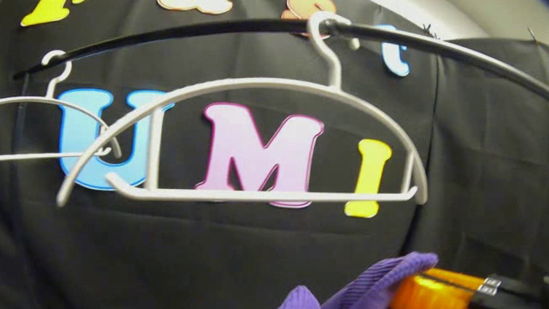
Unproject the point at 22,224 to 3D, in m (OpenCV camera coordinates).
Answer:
(-0.725, 0.190, 0.495)

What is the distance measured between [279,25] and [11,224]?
0.90m

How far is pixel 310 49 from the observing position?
2.764 feet

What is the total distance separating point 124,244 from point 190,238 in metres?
0.19

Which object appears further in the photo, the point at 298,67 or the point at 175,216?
the point at 298,67

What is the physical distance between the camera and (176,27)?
0.24 metres

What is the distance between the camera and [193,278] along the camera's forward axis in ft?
2.18

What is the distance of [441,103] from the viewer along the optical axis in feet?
3.38

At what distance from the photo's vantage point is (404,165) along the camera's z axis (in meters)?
0.97

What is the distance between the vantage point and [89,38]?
58.5 cm

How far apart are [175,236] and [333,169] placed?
1.747 feet

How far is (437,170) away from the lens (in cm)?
99.0

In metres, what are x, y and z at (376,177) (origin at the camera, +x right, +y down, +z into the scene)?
(0.368, 0.079, 0.916)

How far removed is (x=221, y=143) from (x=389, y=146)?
24.10 inches

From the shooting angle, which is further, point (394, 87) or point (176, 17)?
point (394, 87)

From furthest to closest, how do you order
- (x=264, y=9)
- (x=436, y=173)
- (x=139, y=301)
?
(x=436, y=173) > (x=264, y=9) > (x=139, y=301)

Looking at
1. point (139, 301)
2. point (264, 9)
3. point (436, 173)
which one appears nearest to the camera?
point (139, 301)

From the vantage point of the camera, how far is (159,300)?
625 millimetres

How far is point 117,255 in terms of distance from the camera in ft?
1.94

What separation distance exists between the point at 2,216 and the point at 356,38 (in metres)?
0.97

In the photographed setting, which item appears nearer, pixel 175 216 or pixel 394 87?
pixel 175 216

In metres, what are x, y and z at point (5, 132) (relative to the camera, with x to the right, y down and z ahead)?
(-0.758, -0.133, 0.485)

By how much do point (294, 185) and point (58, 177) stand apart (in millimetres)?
683
